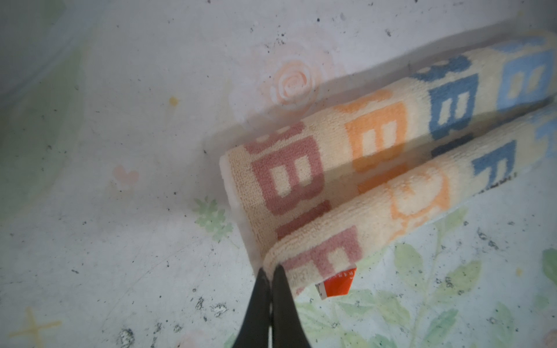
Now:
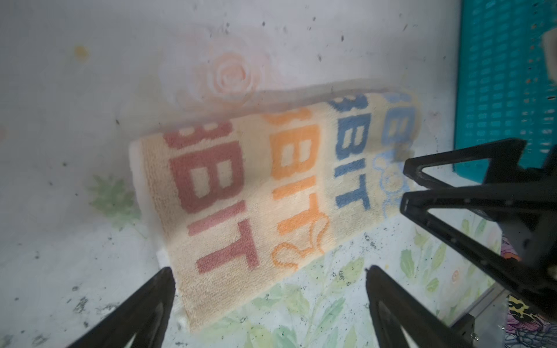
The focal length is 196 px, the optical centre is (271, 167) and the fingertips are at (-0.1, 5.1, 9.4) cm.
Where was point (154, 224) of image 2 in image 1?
[244, 226]
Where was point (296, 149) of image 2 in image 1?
[378, 135]
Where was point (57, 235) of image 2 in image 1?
[177, 248]
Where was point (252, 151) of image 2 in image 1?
[328, 144]
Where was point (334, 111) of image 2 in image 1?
[421, 83]
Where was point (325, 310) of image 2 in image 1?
[432, 321]
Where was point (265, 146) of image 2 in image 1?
[342, 136]
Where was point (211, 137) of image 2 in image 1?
[285, 137]
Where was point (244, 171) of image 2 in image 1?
[323, 165]
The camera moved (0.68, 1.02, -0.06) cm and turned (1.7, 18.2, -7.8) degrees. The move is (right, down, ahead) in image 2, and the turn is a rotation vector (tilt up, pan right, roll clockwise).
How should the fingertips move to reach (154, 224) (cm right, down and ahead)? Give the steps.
Match in image 1: (244, 226)
Lens distortion: small, but non-square pixels can throw off triangulation
Depth ≈ 11.5 cm
Right of the camera ≈ -6.9 cm
Down from the camera ≈ 3.1 cm
Offset = (right, down, depth) − fingertips = (-6.9, 3.1, 11.5) − (-0.1, 5.1, 9.4) = (-6.8, -2.0, 2.1) cm
Between the fingers? no
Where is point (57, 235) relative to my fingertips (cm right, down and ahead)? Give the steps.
Match in image 1: (177, 248)
Lens distortion: small, but non-square pixels can throw off triangulation
Depth ≈ 11.5 cm
Right of the camera ≈ -12.6 cm
Down from the camera ≈ 3.7 cm
Offset = (right, down, depth) − fingertips = (-12.6, 3.7, 11.5) − (-0.1, 5.1, 9.4) = (-12.5, -1.4, 2.1) cm
Between the fingers? no
